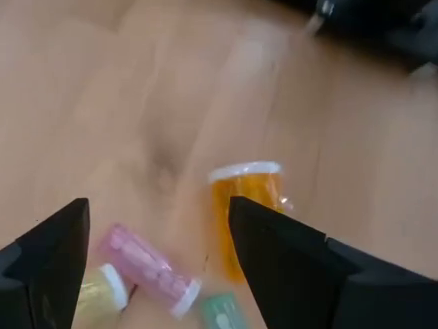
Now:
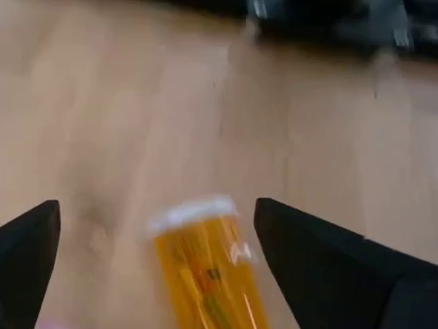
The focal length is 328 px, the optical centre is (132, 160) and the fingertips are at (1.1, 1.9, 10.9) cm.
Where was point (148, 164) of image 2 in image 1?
[209, 126]
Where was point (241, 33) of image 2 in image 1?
[306, 24]
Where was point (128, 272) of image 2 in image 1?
[186, 207]
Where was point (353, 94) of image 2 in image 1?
[391, 97]
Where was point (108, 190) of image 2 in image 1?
[175, 142]
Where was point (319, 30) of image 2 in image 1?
[375, 35]
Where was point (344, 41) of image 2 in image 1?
[393, 48]
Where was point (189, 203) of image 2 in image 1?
[239, 162]
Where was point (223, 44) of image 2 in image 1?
[288, 32]
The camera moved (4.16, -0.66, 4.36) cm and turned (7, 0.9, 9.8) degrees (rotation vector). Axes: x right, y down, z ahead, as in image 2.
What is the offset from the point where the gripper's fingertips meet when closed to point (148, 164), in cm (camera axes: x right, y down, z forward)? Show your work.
Match in image 1: (209, 126)
Lens distortion: small
Without the rotation = (209, 126) rotated by (-7, -0.9, -9.8) degrees = (200, 154)
Shift in x = 200 - 148 = 52 px
Pixels from centre = 200 - 132 = 68 px
Depth = (focal length · move right - pixels from centre · move ahead) / shift = (328 · 4.16 - 68 · 4.36) / 52 = (1364.48 - 296.48) / 52 = 1068 / 52 = 20.5 cm
Right of the camera = (x - centre x) · depth / focal length = (148 - 132) · 20.5 / 328 = 1.0 cm
Down from the camera = (y - centre y) · depth / focal length = (164 - 160) · 20.5 / 328 = 0.2 cm
Offset = (right, down, depth) - fingertips = (1.0, 0.2, 20.5) - (1.1, 1.9, 10.9) = (-0.1, -1.7, 9.6) cm
Is that point where the fingertips would close? no
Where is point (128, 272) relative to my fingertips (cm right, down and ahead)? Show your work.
Match in image 1: (186, 207)
Lens distortion: small
Without the rotation = (186, 207) rotated by (-7, -0.9, -9.8) degrees = (193, 239)
Shift in x = 193 - 128 = 65 px
Pixels from centre = 193 - 132 = 61 px
Depth = (focal length · move right - pixels from centre · move ahead) / shift = (328 · 4.16 - 61 · 4.36) / 65 = (1364.48 - 265.96) / 65 = 1098.52 / 65 = 16.9 cm
Right of the camera = (x - centre x) · depth / focal length = (128 - 132) · 16.9 / 328 = -0.2 cm
Down from the camera = (y - centre y) · depth / focal length = (272 - 160) · 16.9 / 328 = 5.8 cm
Offset = (right, down, depth) - fingertips = (-0.2, 5.8, 16.9) - (1.1, 1.9, 10.9) = (-1.3, 3.9, 6.0) cm
Is that point where the fingertips would close? no
